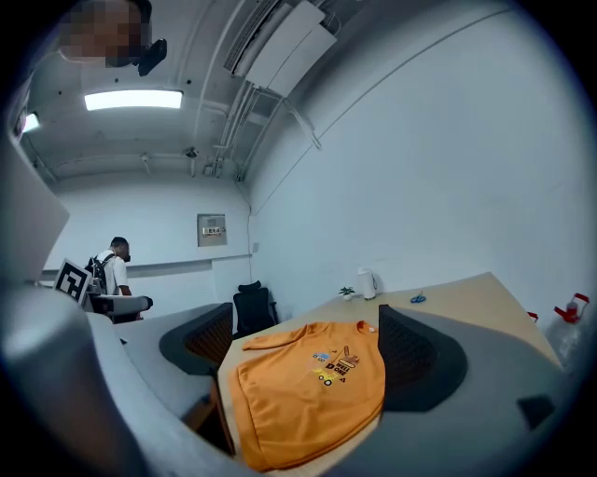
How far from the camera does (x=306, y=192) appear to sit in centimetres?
131.4

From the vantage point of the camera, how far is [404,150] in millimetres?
631

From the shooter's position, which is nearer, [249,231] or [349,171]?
[349,171]

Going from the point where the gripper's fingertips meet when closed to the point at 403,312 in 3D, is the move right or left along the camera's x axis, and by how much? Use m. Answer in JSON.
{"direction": "right", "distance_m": 0.080}

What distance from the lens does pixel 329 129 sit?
3.375ft

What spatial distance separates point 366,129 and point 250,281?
7.724 ft

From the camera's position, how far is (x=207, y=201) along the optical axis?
2078mm

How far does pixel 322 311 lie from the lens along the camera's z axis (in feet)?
2.630

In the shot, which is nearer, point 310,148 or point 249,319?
point 310,148

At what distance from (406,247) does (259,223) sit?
76.80 inches

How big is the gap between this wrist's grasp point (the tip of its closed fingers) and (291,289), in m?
1.582

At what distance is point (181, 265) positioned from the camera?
165.5 cm

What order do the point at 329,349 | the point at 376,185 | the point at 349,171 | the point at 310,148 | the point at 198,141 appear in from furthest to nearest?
the point at 198,141 → the point at 310,148 → the point at 349,171 → the point at 376,185 → the point at 329,349

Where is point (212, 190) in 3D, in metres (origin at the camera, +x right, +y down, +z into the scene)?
(-1.535, -0.838, 2.168)

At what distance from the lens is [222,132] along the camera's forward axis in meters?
1.649

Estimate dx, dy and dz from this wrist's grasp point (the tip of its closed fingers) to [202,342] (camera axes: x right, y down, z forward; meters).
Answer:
(-0.051, 0.009, -0.044)

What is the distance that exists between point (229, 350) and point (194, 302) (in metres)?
1.721

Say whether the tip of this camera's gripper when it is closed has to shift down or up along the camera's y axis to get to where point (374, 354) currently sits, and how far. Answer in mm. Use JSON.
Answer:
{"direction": "down", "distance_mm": 250}

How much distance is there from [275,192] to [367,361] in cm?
181.5

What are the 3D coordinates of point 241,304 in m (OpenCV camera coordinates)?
(-0.803, 0.899, 1.742)

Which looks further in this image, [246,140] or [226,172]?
[226,172]

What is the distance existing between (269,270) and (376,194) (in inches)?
66.59

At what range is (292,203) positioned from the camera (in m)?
1.489

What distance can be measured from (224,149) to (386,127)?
7.168 ft

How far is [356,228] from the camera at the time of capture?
0.933 m

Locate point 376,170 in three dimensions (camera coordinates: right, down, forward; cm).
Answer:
(48.5, -43.0, 78.5)

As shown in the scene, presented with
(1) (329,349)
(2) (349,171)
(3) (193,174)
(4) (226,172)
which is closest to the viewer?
(1) (329,349)
